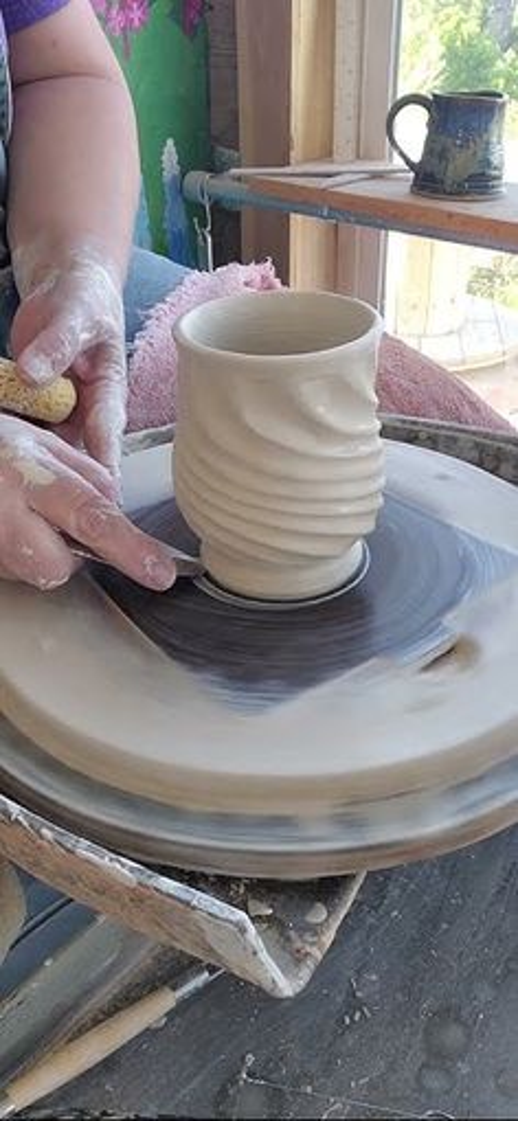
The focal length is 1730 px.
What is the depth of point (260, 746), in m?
0.83
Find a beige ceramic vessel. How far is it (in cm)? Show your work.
Location: (279, 439)
Opposite edges: (277, 292), (282, 597)
Size in pixels = √((282 - 277)² + (597 - 292)²) = 305 px
Actual size ≈ 15.3 cm
Distance from the camera = focal length · actual size / size in pixels = 1730 · 15.3 / 305 = 86.8 cm
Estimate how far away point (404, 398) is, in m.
1.25
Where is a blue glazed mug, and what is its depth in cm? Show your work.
Location: (457, 143)
Opposite edges: (442, 95), (475, 198)
Size in pixels = √((475 - 442)² + (198 - 95)²) = 108 px
Actual size ≈ 9.8 cm
Distance from the camera = focal length · actual size / size in pixels = 1730 · 9.8 / 108 = 157.0 cm
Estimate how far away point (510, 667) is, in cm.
86.1
